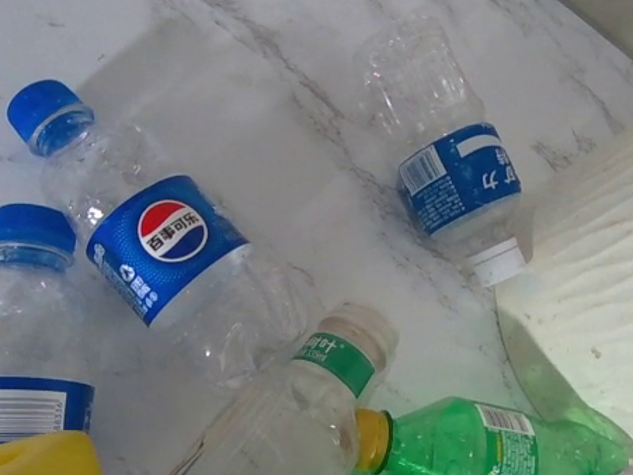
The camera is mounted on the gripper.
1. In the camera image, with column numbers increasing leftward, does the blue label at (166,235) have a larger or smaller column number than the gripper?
larger
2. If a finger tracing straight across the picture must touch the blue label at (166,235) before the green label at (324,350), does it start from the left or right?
left
